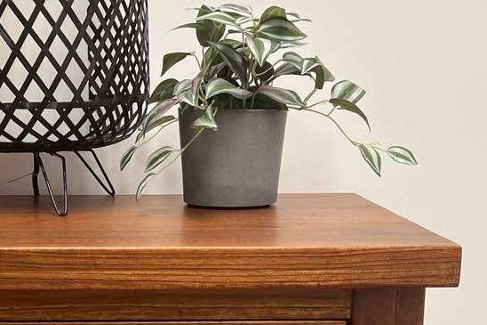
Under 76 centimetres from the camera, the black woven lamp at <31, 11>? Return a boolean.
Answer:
False
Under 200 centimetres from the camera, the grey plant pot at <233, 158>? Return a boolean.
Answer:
True
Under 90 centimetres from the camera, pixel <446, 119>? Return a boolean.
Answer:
False
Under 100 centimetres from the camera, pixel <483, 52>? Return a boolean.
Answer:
False
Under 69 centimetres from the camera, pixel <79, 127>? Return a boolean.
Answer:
False
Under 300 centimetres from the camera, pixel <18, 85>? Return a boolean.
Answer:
True
